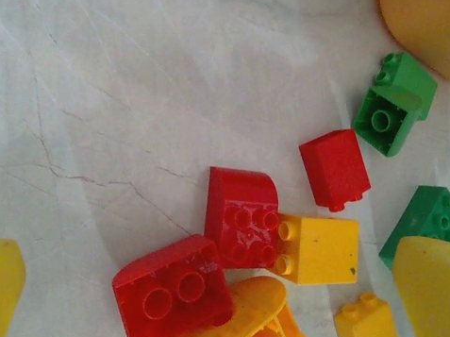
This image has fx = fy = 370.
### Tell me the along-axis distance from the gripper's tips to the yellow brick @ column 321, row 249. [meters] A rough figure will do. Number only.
0.07

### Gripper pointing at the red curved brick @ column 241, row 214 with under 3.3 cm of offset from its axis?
no

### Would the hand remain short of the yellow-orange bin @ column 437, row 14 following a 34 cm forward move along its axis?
no

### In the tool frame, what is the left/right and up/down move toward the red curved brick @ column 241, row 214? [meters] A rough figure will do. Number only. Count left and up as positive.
[-0.02, -0.05]

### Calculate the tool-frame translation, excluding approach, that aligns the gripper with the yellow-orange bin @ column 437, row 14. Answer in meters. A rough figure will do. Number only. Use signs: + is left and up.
[-0.14, 0.03]

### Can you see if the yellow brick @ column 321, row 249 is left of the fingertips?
no

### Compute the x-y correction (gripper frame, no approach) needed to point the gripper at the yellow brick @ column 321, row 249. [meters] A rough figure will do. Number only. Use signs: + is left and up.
[-0.06, -0.07]

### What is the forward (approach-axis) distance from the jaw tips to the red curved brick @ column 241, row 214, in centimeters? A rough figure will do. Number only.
7

